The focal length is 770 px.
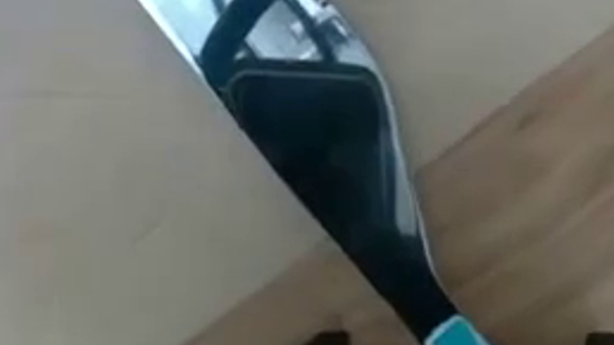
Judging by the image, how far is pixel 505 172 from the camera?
0.089 metres

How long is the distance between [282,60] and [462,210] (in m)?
0.027

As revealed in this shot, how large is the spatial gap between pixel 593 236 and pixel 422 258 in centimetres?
2.1

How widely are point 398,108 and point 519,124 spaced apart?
14 mm

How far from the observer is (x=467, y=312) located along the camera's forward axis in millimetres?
92

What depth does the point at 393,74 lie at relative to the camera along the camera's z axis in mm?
88

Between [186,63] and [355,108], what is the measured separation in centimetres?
1.9

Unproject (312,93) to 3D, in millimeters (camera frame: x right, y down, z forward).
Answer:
(1, -9, 88)

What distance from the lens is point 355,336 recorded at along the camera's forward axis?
0.094 meters

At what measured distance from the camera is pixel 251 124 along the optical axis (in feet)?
0.295

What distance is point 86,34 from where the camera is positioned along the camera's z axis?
0.090 m

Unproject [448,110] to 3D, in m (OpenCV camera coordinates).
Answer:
(0.016, -0.007, 0.088)

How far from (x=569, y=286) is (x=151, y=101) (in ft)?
0.178

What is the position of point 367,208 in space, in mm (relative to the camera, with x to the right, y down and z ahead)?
(7, 4, 90)

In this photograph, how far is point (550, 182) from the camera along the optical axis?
0.089 metres

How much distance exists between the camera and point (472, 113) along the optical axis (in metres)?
0.088

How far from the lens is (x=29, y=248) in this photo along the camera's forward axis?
0.095 meters
